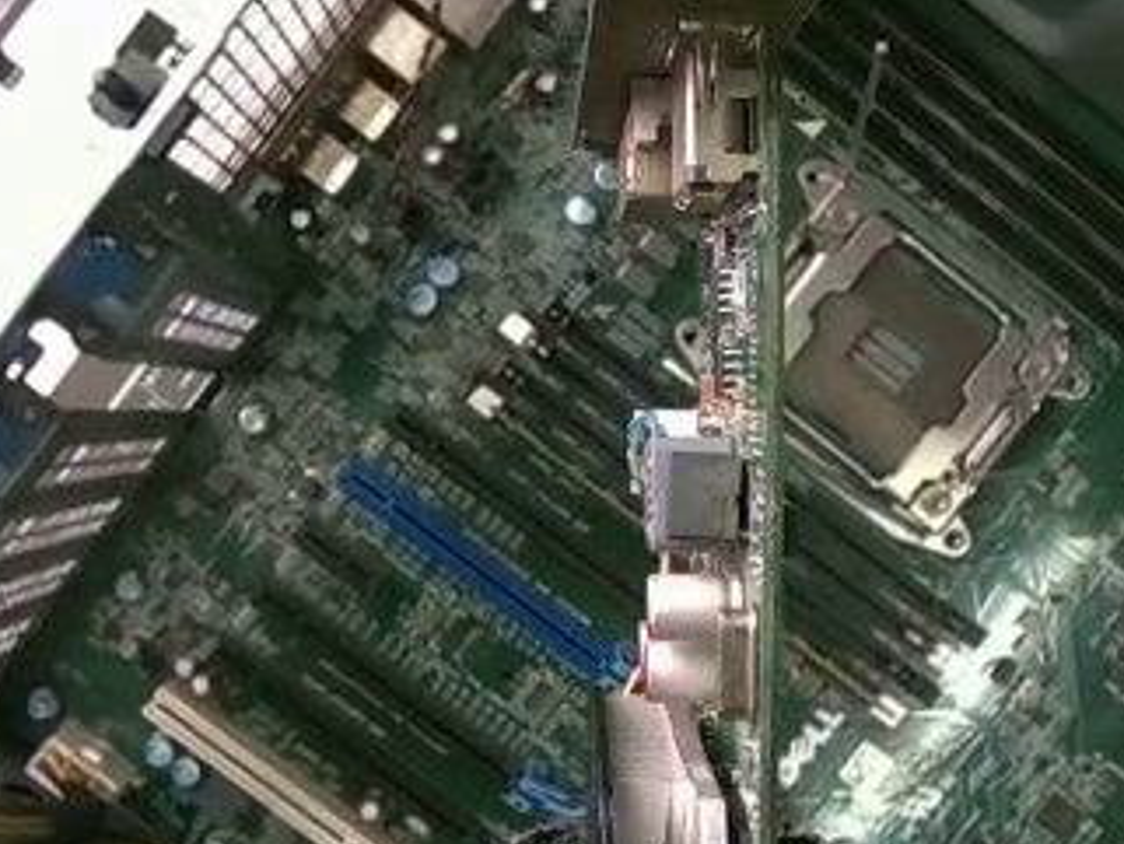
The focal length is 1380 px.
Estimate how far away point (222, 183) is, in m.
0.336
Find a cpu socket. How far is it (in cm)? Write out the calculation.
Position in the image: (912, 376)
Edges: (847, 468), (960, 274)
Size in pixels = √((960 − 847)² + (468 − 274)²) = 225 px
True size ≈ 6.2 cm
Depth = focal length × true size ÷ size in pixels = 1380 × 6.2 ÷ 225 = 38.0 cm
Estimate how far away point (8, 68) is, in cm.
39.7
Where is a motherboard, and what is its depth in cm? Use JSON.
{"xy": [1073, 492], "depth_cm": 38.8}
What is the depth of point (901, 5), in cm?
37.7
